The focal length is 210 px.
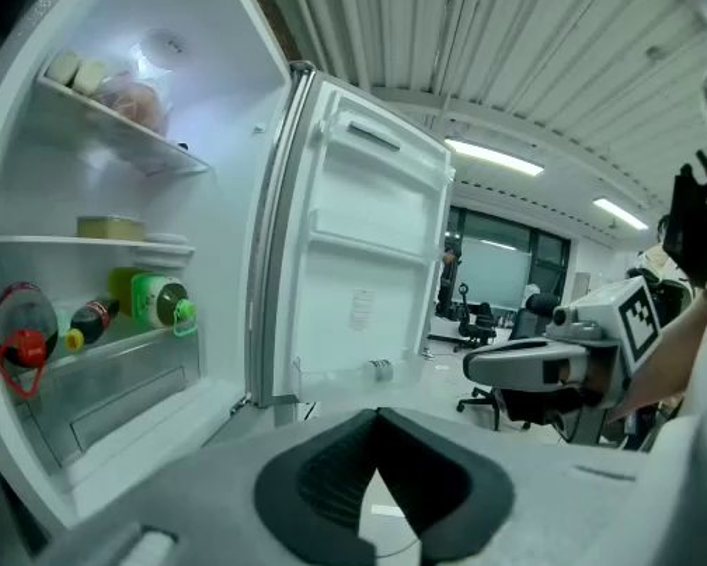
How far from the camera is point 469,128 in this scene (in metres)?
1.99

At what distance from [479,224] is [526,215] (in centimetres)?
96.2

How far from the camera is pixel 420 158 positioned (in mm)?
478

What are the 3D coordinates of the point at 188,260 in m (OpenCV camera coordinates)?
(-0.397, -0.062, 0.455)

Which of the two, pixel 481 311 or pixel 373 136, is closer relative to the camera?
pixel 373 136

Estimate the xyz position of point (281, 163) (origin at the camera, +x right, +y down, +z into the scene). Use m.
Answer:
(-0.153, -0.251, 0.417)

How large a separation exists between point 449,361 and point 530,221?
124.45 inches

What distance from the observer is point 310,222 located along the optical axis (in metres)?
0.42

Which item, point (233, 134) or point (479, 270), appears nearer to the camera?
point (233, 134)

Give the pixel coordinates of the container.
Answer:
(110, 229)

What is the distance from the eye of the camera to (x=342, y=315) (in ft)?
1.69

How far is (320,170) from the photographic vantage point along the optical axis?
16.45 inches

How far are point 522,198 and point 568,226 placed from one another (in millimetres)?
1236

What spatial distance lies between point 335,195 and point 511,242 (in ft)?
14.13

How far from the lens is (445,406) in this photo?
5.044 feet

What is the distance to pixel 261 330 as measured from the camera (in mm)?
431

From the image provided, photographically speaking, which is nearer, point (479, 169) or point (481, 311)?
point (479, 169)

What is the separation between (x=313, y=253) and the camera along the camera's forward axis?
464 millimetres
